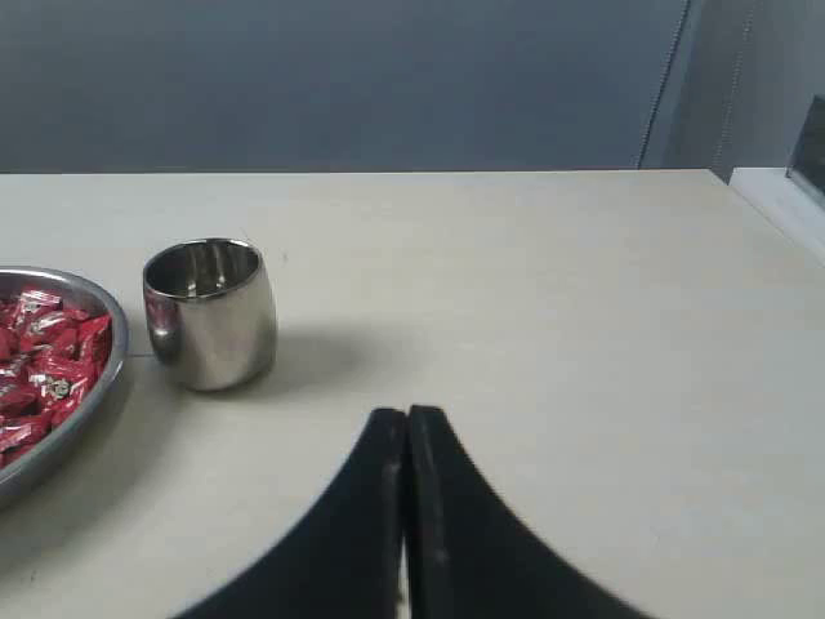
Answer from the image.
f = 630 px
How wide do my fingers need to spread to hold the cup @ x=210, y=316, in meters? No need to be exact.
0.07 m
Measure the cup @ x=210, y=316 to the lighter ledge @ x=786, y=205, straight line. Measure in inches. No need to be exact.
21 in
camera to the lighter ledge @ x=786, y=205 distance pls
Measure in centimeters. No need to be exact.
61 cm
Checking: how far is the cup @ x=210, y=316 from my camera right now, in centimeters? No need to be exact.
34 cm
